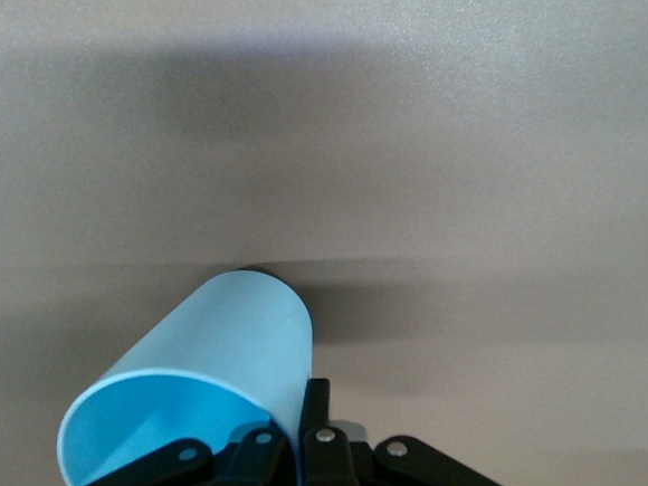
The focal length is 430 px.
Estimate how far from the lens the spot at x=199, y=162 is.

17.4 cm

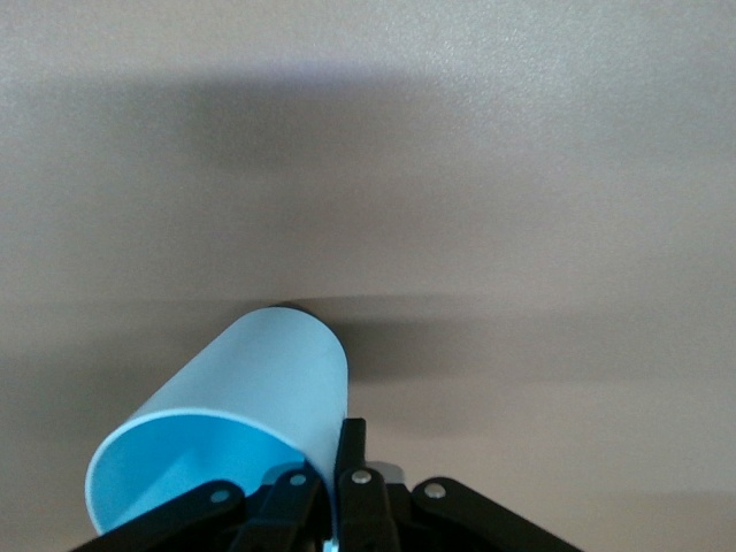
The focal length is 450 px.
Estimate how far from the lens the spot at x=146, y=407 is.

12.2 cm

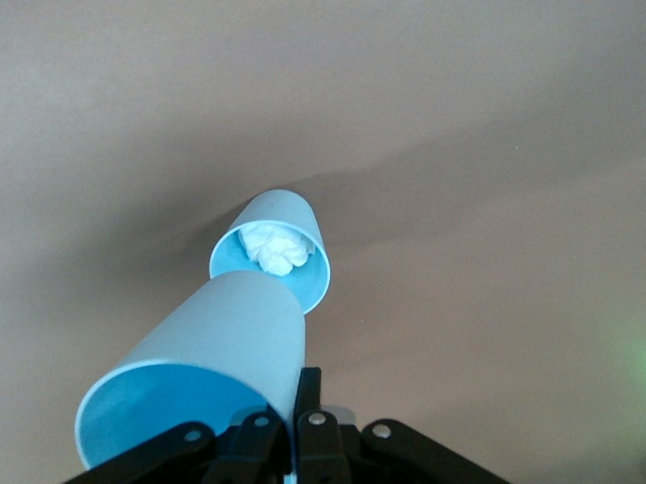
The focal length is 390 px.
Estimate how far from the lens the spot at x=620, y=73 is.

27.0 cm

